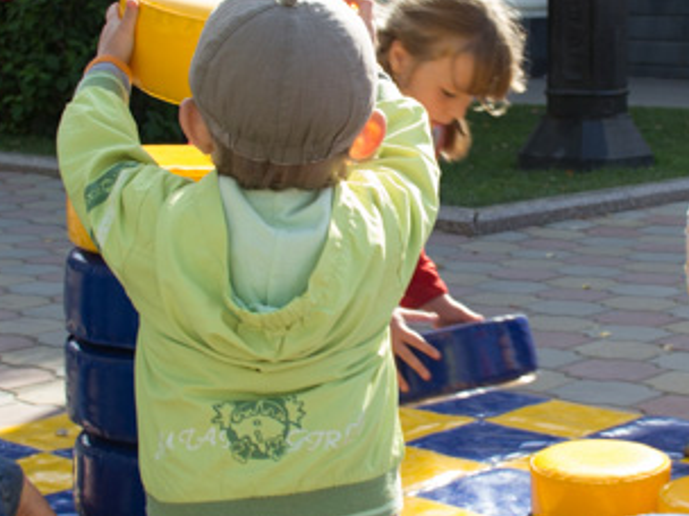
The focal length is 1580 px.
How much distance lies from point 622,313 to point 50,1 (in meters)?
6.32

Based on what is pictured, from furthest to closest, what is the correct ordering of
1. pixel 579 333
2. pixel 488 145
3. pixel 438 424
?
1. pixel 488 145
2. pixel 579 333
3. pixel 438 424

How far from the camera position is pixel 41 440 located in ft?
15.0

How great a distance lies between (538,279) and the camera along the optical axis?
6.94m

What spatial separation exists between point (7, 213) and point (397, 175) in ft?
23.3

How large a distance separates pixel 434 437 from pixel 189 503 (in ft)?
7.77

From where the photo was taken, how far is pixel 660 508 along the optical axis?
3.45 meters

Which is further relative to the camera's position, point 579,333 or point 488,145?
point 488,145

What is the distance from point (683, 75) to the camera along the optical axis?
60.6 feet

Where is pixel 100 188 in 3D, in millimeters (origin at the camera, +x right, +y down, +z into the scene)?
(-331, -94, 2154)

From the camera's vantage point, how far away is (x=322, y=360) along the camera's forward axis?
2.08 metres

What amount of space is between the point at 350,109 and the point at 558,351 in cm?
367

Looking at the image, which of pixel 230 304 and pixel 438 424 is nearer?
pixel 230 304

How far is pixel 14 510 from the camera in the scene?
2.24 metres

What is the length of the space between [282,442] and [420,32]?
1327 millimetres

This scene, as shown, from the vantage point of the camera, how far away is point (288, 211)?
6.76 feet

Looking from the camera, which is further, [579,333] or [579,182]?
[579,182]

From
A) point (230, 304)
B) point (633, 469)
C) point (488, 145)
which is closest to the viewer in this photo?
point (230, 304)

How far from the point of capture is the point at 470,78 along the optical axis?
125 inches

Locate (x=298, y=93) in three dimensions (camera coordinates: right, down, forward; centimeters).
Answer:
(-6, -21, 200)

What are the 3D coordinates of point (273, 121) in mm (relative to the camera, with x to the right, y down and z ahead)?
(-91, -175, 2008)

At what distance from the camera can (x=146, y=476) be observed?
2160mm

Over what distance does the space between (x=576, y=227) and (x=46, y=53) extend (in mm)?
4844
